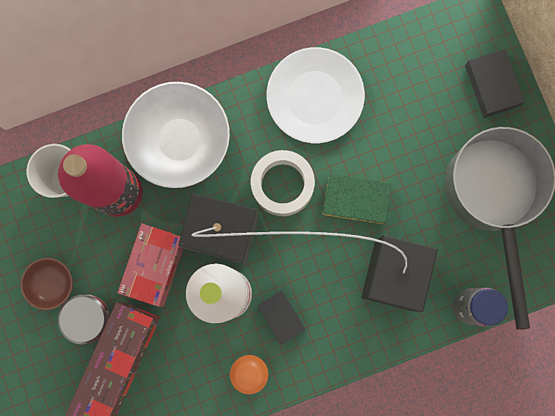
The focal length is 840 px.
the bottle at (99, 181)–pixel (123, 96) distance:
1.13 metres
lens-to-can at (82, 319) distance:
1.44 metres
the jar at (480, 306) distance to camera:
1.32 metres
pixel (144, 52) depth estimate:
2.13 metres
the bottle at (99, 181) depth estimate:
1.24 metres
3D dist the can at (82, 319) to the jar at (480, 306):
0.67 metres
